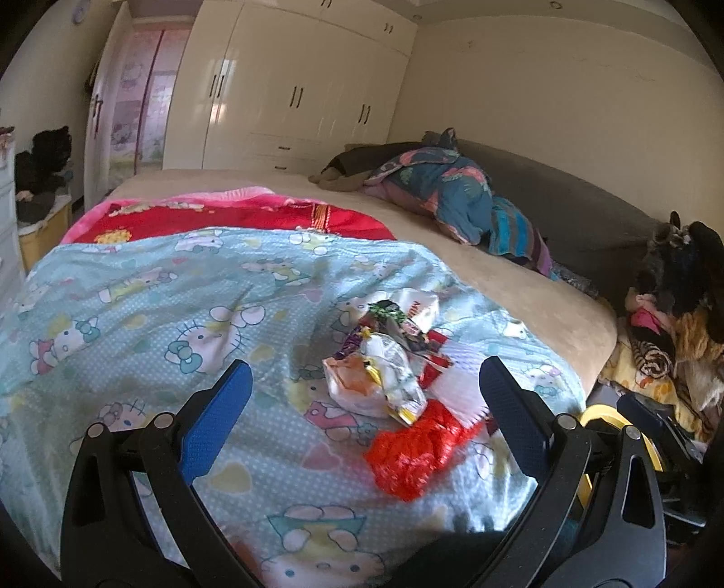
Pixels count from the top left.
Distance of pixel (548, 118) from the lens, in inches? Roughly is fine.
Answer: 57 inches.
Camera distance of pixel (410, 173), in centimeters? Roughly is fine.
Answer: 137 centimeters.
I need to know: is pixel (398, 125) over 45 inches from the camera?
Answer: Yes.
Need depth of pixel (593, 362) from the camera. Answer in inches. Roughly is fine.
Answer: 21 inches.
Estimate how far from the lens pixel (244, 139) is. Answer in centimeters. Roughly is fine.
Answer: 217 centimeters.
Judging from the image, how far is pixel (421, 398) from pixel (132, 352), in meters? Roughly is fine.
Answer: 0.31 meters.
